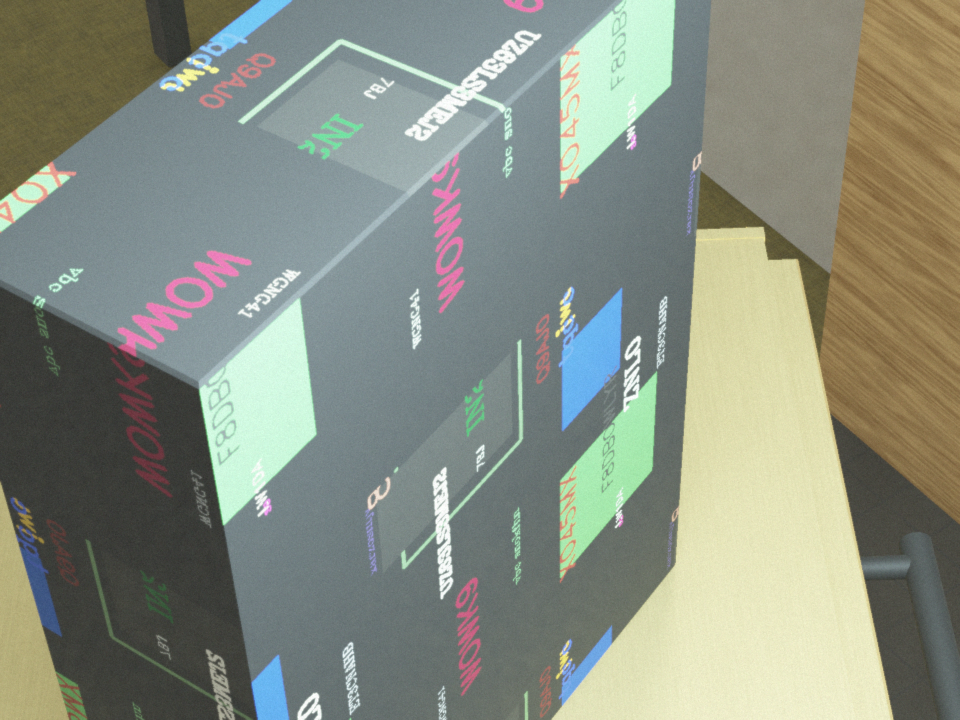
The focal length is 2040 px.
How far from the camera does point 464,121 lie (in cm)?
38.9

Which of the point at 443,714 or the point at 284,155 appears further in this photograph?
the point at 443,714

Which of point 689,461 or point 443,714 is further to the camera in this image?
point 689,461

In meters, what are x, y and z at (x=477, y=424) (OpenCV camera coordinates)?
(-0.001, 0.014, 0.439)

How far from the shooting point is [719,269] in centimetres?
68.3

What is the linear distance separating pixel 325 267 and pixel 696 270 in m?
0.34

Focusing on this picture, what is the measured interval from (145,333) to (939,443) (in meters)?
0.99

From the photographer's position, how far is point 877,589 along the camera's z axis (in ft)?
4.13

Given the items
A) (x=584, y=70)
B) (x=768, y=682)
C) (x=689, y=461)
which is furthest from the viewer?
(x=689, y=461)

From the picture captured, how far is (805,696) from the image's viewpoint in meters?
0.56

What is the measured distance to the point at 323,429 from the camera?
0.38 meters

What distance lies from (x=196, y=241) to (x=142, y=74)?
266.5cm

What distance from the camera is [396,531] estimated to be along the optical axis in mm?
426

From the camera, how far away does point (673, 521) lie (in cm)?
57.5

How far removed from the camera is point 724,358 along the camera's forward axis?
0.65m

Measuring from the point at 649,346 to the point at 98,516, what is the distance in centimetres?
16.5

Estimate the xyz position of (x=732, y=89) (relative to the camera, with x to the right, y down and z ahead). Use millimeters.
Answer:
(325, -348, 2621)

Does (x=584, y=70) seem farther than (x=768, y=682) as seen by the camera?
No

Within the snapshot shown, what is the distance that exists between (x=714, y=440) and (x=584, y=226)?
7.75 inches

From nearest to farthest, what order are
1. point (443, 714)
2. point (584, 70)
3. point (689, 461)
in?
point (584, 70) < point (443, 714) < point (689, 461)

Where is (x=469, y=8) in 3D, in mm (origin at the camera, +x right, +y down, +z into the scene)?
(-2, -72, 415)

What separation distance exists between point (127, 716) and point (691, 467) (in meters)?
0.23

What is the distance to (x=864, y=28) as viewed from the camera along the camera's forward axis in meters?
1.16
